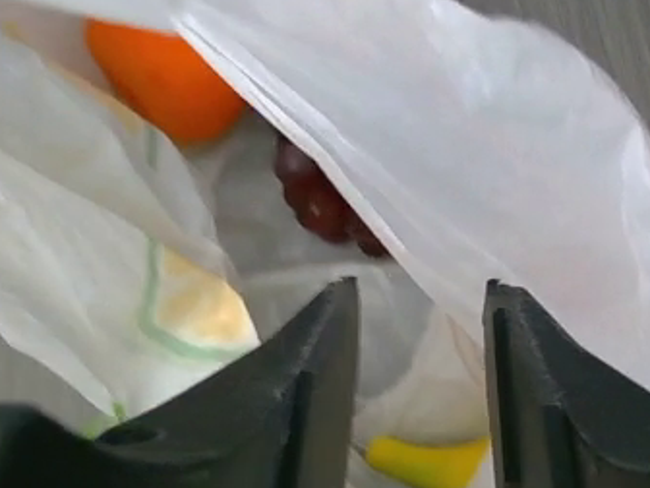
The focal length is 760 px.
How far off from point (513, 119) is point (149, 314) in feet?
0.404

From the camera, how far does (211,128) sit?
1.133 ft

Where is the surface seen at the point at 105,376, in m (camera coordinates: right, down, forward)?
(-0.062, 0.038, 0.232)

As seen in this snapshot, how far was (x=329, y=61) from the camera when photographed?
0.203m

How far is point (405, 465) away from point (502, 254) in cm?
13.8

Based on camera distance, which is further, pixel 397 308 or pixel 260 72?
pixel 397 308

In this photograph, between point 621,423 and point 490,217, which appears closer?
point 621,423

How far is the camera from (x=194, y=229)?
25.3 centimetres

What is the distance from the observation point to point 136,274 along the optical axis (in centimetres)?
23.5

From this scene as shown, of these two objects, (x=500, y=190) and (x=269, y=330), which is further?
(x=269, y=330)

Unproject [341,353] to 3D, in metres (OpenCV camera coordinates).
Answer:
(0.003, 0.017, 0.117)

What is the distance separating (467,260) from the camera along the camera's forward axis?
0.669 ft

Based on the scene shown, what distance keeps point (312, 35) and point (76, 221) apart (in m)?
0.084

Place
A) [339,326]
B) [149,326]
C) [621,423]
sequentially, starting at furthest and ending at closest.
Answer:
[149,326]
[339,326]
[621,423]

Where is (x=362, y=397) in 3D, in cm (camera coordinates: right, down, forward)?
(1.7, 6.6, 33.0)

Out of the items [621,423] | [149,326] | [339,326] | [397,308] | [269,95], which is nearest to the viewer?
[621,423]

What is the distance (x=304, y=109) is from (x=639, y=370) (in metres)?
0.123

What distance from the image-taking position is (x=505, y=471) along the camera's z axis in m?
0.111

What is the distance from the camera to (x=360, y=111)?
20.0 centimetres

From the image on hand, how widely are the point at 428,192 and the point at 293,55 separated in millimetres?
51

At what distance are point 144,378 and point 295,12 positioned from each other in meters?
0.116

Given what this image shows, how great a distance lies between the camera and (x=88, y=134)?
235 mm

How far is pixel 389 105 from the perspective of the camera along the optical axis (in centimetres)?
20.4
